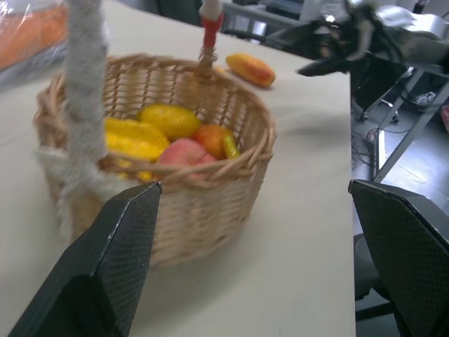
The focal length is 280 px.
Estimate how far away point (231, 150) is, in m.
0.29
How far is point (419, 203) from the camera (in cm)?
7.0
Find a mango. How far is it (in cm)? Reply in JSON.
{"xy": [248, 67], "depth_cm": 55.3}
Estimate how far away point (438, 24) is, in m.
0.40
